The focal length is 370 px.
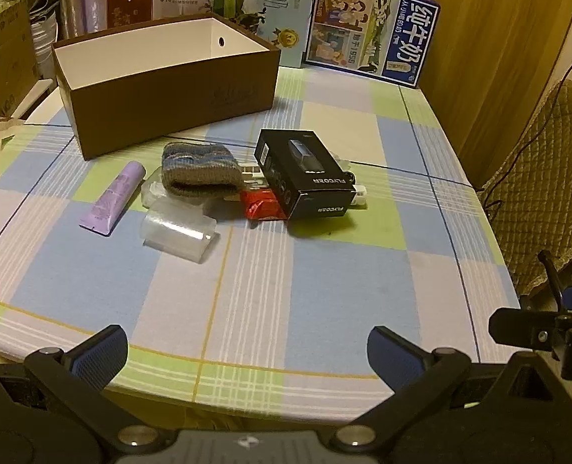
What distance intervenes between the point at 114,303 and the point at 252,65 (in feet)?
1.375

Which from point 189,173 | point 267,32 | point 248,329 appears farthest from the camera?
point 267,32

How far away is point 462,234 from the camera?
1.657ft

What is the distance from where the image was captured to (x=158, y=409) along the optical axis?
1.013 feet

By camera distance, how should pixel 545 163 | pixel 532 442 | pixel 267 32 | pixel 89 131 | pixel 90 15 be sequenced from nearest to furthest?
pixel 532 442 → pixel 89 131 → pixel 267 32 → pixel 545 163 → pixel 90 15

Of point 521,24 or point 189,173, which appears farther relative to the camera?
point 521,24

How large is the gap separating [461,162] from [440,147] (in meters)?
0.544

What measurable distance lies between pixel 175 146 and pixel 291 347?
0.297 metres

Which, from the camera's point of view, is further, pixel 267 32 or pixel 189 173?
pixel 267 32

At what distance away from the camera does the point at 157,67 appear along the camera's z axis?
693 mm

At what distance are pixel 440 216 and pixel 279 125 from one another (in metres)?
0.303

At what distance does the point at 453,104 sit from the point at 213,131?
75.4 cm

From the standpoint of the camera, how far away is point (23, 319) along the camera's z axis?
0.305 metres

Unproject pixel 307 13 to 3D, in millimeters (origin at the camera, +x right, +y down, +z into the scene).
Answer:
(55, -464, 696)

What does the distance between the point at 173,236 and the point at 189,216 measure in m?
0.034

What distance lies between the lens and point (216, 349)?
334 mm

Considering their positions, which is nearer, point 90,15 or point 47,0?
point 47,0

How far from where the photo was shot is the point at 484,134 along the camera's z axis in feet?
3.412

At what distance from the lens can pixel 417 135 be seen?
2.210 ft

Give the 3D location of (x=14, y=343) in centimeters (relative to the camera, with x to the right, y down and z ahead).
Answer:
(-26.7, 11.1, 28.5)

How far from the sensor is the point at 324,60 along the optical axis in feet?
2.667

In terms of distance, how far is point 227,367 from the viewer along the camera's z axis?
1.060ft

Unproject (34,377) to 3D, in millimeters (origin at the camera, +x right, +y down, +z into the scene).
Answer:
(-61, 36, 71)
